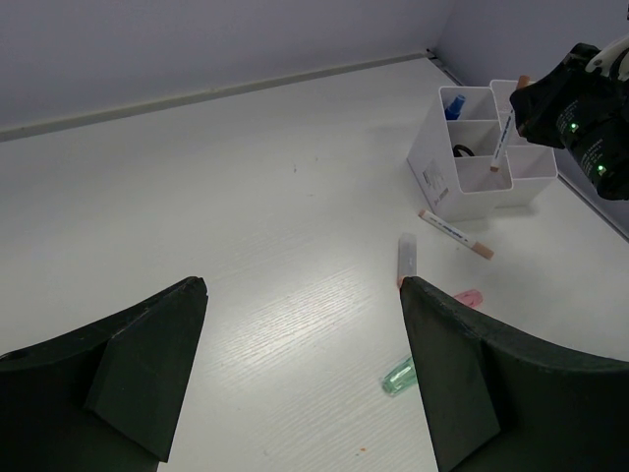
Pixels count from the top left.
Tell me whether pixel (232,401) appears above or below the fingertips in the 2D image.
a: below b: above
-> a: below
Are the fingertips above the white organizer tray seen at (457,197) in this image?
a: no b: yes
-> a: no
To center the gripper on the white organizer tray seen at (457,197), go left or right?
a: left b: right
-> b: right
